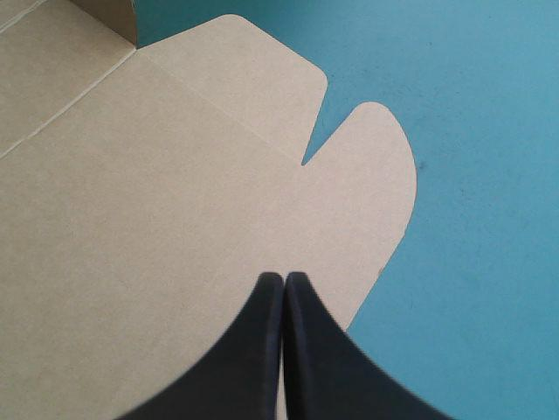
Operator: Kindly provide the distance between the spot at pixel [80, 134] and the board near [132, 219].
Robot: Roughly 8.5 cm.
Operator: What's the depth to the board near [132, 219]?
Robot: Roughly 32.4 cm.
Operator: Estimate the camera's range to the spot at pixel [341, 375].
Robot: Roughly 7.2 cm.
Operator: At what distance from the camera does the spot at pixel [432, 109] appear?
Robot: Roughly 40.7 cm.
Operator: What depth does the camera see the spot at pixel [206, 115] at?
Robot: Roughly 36.9 cm.
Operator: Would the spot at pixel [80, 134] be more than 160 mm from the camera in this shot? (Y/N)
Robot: Y.
